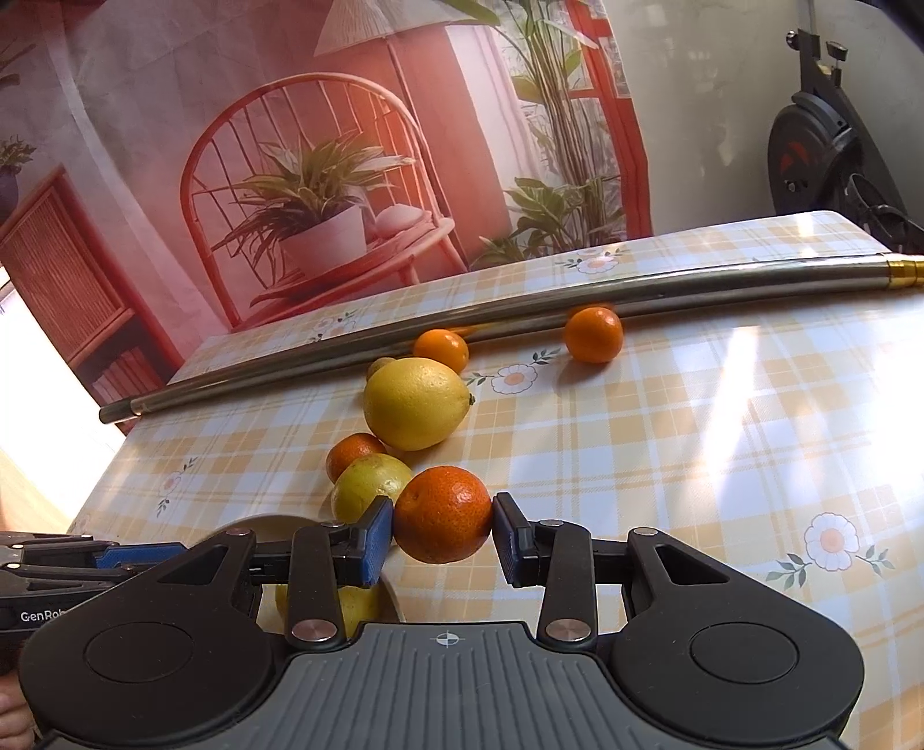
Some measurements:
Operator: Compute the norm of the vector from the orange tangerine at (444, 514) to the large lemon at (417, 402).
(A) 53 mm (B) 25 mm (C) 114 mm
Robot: C
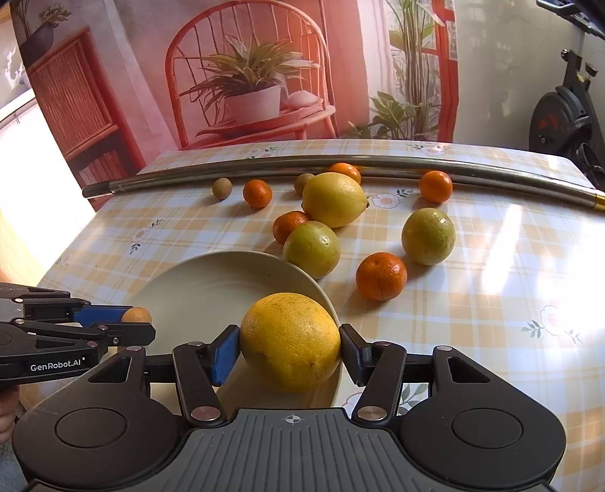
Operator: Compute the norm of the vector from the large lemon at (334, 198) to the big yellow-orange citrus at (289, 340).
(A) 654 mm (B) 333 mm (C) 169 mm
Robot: C
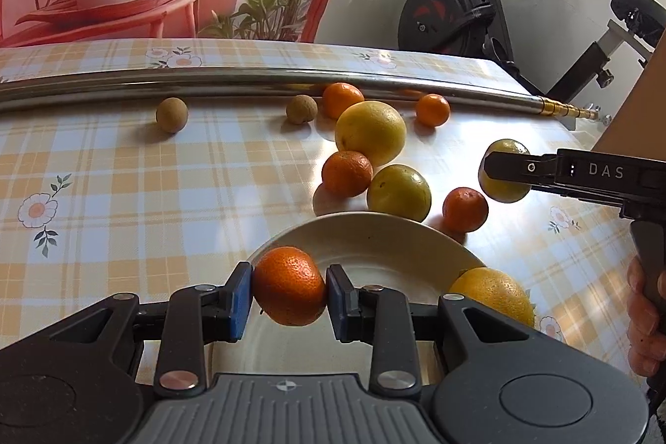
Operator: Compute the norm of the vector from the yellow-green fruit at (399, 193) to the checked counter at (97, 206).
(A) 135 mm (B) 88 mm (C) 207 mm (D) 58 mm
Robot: C
